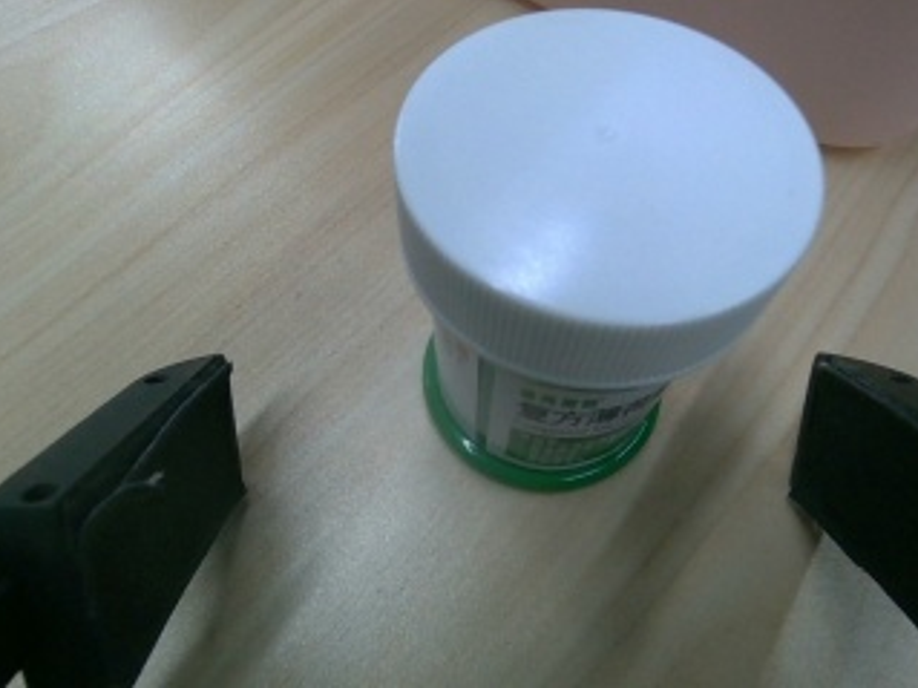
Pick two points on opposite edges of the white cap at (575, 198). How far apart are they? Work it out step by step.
Actual span ≈ 3.8 cm
Edge pixels: (401, 198), (821, 198)
Span in pixels = 821 - 401 = 420 px
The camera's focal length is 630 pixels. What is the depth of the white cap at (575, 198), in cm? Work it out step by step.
Depth = focal length · actual span / span in pixels = 630 · 3.8 / 420 = 5.7 cm
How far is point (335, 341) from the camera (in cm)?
11.0
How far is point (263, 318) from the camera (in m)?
0.113
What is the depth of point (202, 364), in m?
0.079
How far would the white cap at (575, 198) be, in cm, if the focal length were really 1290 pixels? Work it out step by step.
Depth = focal length · actual span / span in pixels = 1290 · 3.8 / 420 = 11.7 cm
